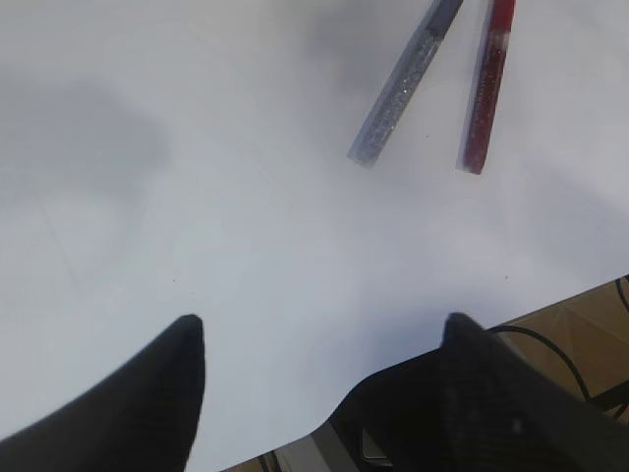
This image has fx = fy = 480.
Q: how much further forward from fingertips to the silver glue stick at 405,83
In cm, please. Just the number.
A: 23.1
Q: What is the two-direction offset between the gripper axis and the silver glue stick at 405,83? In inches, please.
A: right: 2.2, then up: 1.7
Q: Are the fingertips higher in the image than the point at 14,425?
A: yes
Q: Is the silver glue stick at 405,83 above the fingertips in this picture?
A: yes
